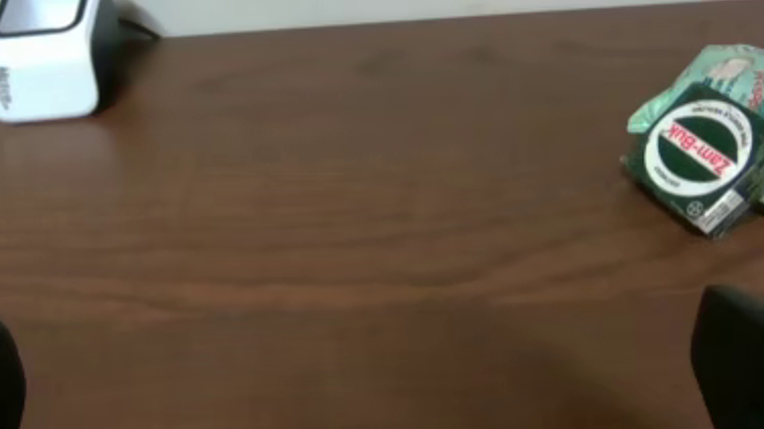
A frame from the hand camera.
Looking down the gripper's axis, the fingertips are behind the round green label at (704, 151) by 233mm.
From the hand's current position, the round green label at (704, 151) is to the right.
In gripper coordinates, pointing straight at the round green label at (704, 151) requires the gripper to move down.
